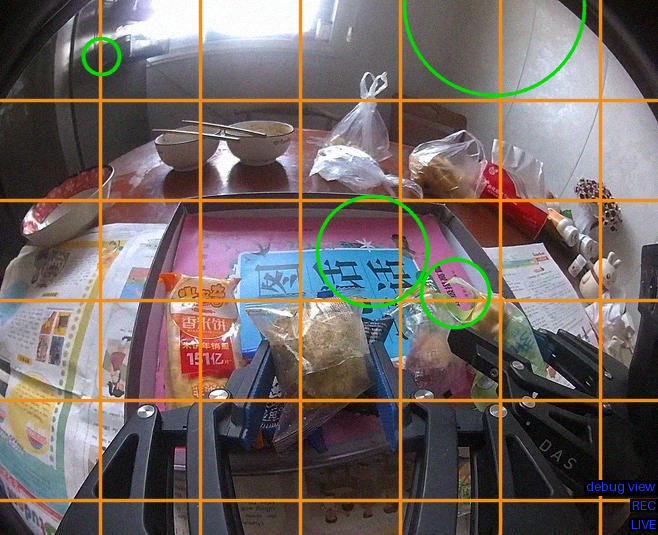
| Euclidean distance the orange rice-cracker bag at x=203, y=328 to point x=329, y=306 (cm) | 6.3 |
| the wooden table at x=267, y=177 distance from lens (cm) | 35.2 |
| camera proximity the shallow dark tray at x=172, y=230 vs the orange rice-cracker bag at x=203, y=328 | orange rice-cracker bag |
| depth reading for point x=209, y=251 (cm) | 21.0 |
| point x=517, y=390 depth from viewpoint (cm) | 7.4 |
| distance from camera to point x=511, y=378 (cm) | 8.2 |
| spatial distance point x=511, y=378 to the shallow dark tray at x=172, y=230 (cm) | 25.6 |
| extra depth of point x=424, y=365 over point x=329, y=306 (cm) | 2.4 |
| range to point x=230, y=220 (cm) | 23.8 |
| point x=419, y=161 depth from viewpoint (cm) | 39.0 |
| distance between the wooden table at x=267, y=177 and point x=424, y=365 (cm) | 33.2 |
